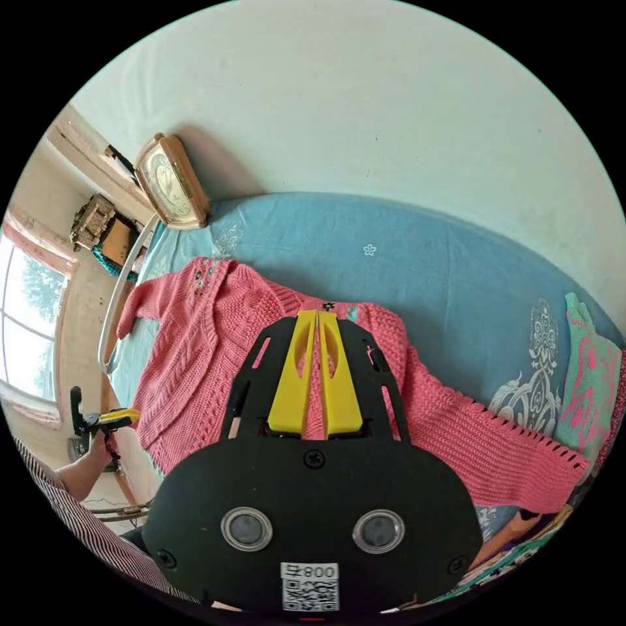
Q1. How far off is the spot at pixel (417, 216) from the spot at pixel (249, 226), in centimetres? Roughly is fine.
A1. The distance is about 33 cm.

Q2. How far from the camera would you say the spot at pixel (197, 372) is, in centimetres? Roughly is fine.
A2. It's about 29 cm away.

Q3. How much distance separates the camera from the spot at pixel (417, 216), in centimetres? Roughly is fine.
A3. Roughly 24 cm.

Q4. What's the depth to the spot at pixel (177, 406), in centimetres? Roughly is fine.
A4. Maybe 29 cm.

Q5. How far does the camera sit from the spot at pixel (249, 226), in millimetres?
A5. That's 356 mm.

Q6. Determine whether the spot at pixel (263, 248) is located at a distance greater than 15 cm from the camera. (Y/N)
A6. Y.

